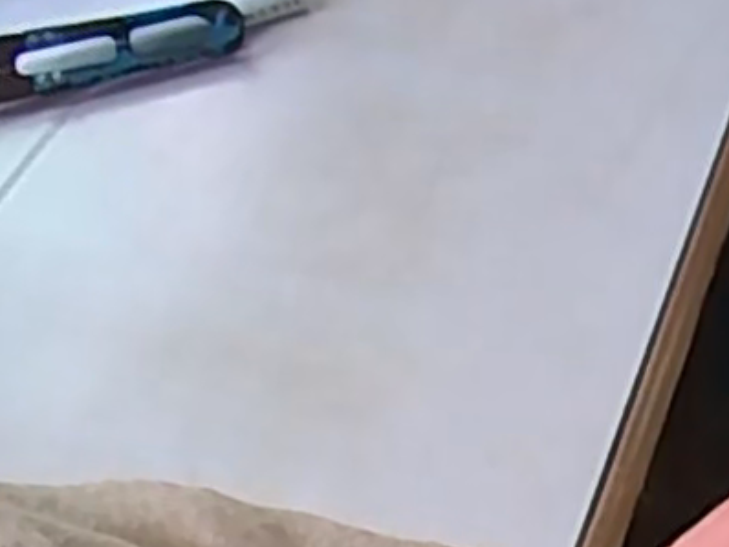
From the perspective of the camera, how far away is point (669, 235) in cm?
33.9

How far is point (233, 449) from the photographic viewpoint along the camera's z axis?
0.316 metres

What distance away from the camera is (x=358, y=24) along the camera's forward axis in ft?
1.381

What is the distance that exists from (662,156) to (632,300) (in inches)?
2.20

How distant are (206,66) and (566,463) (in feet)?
0.629

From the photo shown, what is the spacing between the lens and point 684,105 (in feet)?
1.224

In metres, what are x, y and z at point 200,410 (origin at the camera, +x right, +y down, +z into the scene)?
(-0.042, 0.036, 0.324)

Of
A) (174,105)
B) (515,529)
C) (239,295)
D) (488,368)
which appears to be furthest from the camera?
(174,105)

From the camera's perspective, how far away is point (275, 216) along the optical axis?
0.366m

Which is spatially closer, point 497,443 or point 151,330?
point 497,443

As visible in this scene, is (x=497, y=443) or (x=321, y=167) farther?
(x=321, y=167)

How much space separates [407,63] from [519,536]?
0.585 ft

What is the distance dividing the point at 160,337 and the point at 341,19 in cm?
14.0

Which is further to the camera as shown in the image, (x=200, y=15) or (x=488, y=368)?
(x=200, y=15)

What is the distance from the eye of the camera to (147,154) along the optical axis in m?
0.392

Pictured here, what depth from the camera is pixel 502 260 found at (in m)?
0.339

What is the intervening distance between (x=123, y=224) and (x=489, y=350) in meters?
0.121

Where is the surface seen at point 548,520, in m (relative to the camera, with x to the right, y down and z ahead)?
(0.043, 0.058, 0.287)

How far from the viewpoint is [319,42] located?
0.418m

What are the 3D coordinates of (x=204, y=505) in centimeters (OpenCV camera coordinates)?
(-3.6, 5.3, 28.3)

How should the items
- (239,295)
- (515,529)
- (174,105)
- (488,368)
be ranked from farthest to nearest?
(174,105) > (239,295) > (488,368) > (515,529)

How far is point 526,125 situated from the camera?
0.376 meters
